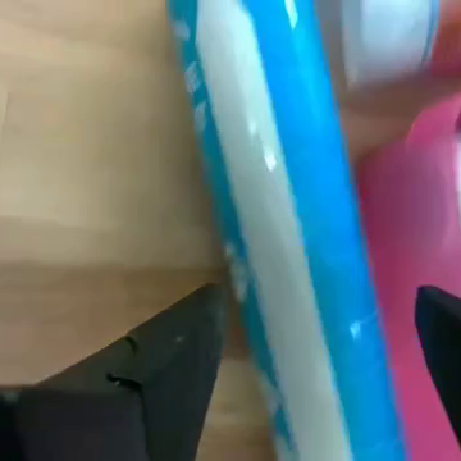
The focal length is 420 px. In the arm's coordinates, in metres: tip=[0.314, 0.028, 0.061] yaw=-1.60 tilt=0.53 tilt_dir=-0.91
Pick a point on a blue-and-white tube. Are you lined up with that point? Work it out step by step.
Blue-and-white tube: pixel (288, 242)
Going straight down, the gripper lands at: (328, 306)
Error right in the image ~ -0.011 m
Error up in the image ~ 0.018 m
Image right, in the arm's axes = (cos(yaw), sin(yaw)) = (cos(-1.60), sin(-1.60)) = (-0.029, -1.000)
Image up, in the arm's axes = (-sin(yaw), cos(yaw)) = (1.000, -0.029)
Move = error right * image right + error up * image up = -0.011 * (-0.029, -1.000) + 0.018 * (1.000, -0.029) = (0.018, 0.010) m
New position = tip + move = (0.314, 0.028) + (0.018, 0.010) = (0.332, 0.038) m
Distance to move = sqrt(0.018**2 + 0.010**2) = 0.021 m
Lined up (within 0.02 m)? 0.021 >= 0.02, so no
